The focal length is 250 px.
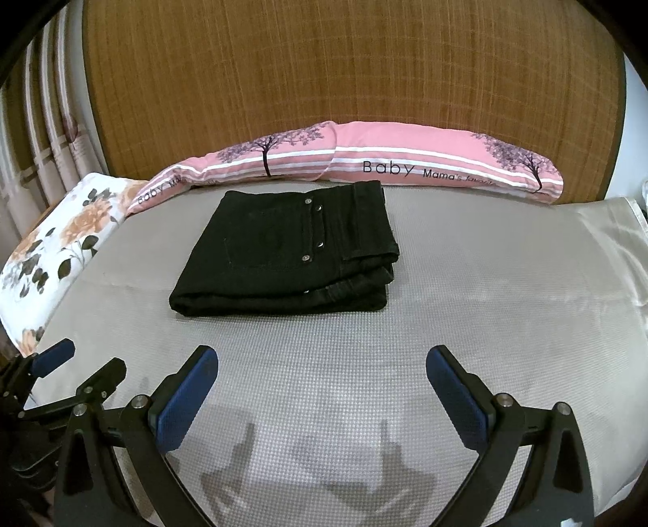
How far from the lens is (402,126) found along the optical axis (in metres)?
0.42

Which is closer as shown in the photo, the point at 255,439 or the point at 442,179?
the point at 255,439

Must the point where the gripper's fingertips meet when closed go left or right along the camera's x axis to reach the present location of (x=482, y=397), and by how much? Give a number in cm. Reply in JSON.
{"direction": "right", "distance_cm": 5.4}

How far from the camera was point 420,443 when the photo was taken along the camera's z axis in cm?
15.9

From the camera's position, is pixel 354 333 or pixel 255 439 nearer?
pixel 255 439

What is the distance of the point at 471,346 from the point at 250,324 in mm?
232

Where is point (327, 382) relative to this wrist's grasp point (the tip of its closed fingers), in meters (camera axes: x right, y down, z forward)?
(0.004, 0.060, 0.079)

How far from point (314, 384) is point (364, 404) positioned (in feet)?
0.16

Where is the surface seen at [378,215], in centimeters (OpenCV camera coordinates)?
(6.5, -6.9, 28.1)

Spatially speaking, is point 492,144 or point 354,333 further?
point 492,144

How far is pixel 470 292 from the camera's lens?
0.26m

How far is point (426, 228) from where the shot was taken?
0.35 m

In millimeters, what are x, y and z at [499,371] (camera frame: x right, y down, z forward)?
(175, 96, 187)

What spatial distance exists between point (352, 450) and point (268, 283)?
0.18 metres

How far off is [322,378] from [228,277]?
145 millimetres

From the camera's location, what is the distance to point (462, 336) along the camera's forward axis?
0.727ft

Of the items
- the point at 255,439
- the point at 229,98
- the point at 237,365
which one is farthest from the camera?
the point at 229,98

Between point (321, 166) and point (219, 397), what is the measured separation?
0.41 meters

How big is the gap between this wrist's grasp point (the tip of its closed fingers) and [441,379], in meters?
0.06

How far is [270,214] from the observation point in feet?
1.13

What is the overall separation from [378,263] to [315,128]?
1.186 ft

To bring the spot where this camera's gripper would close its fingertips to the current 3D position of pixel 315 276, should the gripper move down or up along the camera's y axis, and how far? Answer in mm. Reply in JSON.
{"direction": "up", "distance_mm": 34}

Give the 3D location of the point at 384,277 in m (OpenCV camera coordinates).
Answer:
(0.061, 0.003, 0.236)

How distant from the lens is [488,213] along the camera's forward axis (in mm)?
366

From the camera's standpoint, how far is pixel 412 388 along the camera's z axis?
19.5 cm

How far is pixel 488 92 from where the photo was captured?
37.1 centimetres

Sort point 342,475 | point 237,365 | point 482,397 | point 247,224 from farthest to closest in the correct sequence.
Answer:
point 247,224, point 237,365, point 342,475, point 482,397
